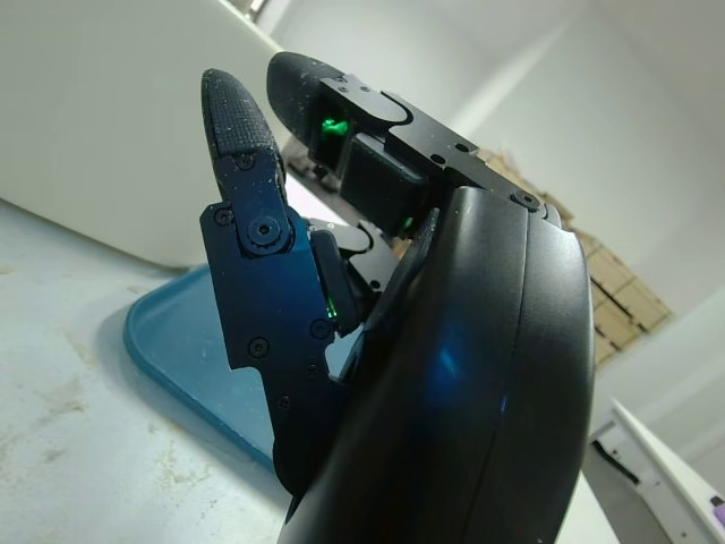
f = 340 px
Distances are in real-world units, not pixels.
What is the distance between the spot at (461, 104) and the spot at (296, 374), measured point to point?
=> around 3.52 meters
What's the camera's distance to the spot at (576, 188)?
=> around 2.88 meters
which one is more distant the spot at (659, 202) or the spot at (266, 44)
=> the spot at (659, 202)
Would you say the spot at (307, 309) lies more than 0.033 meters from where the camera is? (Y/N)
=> Y
